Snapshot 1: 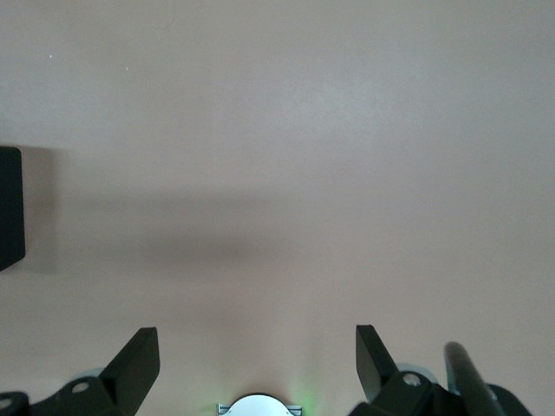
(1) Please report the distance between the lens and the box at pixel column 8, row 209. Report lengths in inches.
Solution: approximately 23.7 inches
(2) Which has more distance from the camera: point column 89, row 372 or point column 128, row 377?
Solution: point column 89, row 372
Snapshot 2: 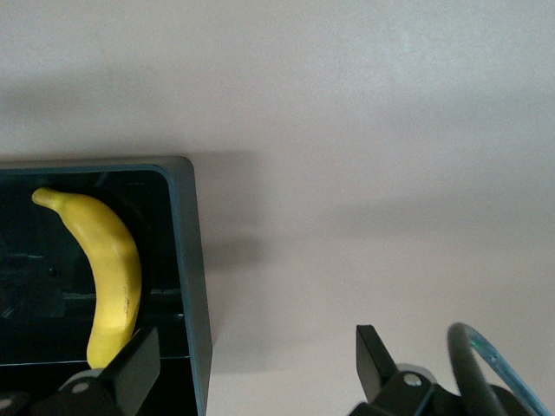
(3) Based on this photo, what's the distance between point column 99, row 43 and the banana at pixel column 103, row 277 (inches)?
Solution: approximately 7.5 inches
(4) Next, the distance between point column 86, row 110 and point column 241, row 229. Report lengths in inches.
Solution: approximately 6.7 inches
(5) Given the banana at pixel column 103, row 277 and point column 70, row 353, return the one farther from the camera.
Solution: point column 70, row 353
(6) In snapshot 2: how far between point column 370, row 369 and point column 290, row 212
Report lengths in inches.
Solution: approximately 8.0 inches
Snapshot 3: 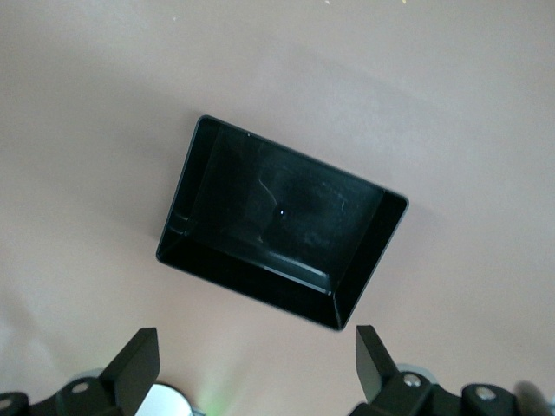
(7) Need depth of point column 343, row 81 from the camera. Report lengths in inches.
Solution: approximately 20.8 inches
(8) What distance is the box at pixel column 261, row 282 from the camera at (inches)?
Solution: approximately 22.3 inches
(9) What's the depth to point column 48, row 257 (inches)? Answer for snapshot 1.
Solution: approximately 26.4 inches
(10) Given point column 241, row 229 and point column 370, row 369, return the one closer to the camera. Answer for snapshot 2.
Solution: point column 370, row 369
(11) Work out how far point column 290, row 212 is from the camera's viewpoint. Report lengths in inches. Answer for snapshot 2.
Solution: approximately 12.5 inches
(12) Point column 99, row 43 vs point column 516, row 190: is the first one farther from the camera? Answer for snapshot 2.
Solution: no
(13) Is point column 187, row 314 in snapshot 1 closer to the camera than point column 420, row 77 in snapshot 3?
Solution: no
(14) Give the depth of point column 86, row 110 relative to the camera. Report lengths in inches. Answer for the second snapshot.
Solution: approximately 11.1 inches
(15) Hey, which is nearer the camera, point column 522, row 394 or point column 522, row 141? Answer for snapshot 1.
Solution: point column 522, row 141
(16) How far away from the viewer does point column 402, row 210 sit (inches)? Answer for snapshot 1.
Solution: approximately 25.4 inches
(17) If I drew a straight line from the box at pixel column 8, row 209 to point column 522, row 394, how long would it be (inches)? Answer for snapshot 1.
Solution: approximately 43.3 inches
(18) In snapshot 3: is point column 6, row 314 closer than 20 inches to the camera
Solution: no
